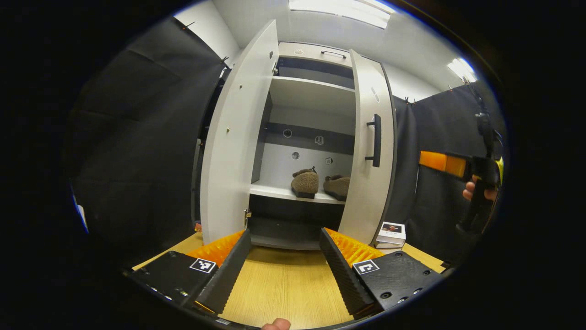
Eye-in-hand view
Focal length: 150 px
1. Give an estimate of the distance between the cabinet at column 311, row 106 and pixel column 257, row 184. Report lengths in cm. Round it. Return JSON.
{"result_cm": 47}
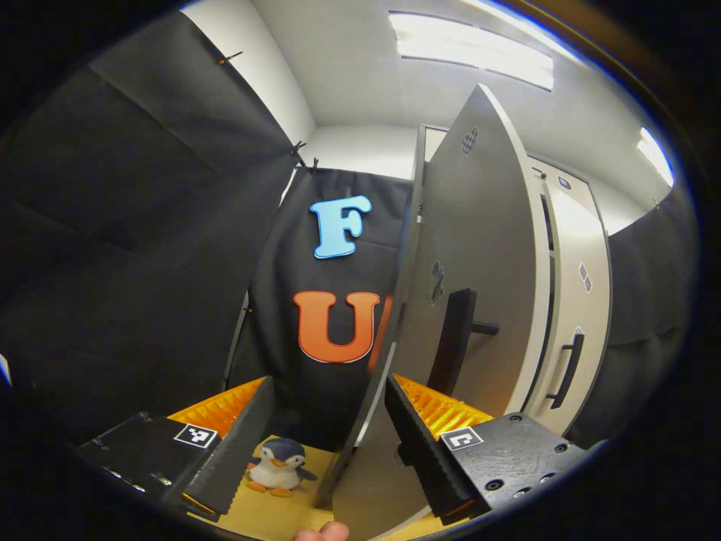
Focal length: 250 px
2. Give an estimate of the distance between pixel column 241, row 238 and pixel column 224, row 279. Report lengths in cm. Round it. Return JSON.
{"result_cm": 19}
